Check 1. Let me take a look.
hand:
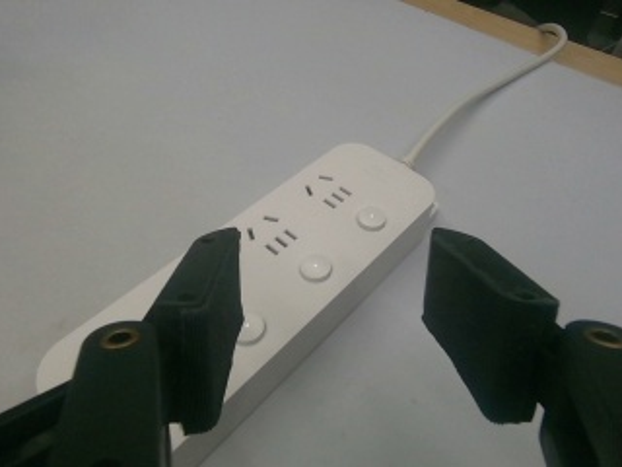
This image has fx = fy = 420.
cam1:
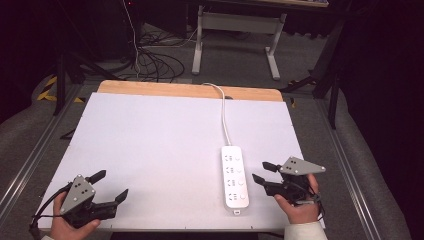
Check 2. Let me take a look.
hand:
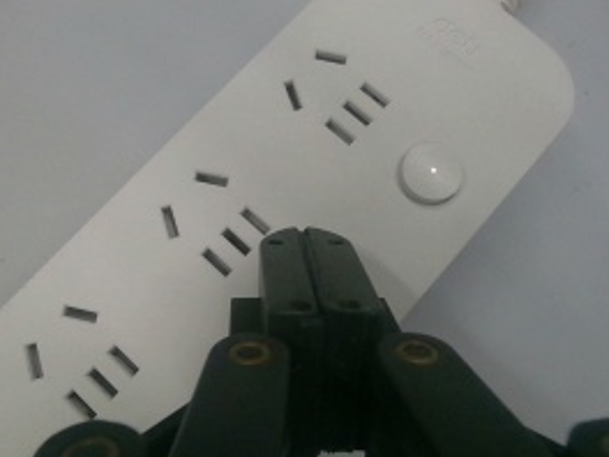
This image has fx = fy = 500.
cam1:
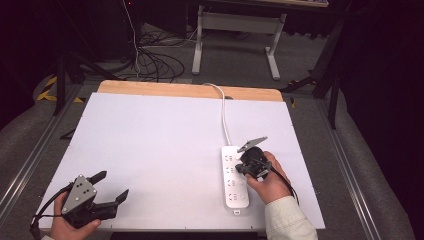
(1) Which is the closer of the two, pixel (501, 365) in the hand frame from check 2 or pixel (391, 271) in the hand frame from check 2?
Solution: pixel (391, 271) in the hand frame from check 2
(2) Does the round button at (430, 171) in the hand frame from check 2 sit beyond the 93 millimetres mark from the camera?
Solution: yep
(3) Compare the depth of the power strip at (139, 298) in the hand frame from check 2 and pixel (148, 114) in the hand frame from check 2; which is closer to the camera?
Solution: the power strip at (139, 298) in the hand frame from check 2
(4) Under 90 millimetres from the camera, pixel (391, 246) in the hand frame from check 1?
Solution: nope
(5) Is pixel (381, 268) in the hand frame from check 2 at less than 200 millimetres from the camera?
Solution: yep
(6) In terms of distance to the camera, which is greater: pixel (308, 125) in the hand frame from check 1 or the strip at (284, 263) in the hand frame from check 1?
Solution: pixel (308, 125) in the hand frame from check 1
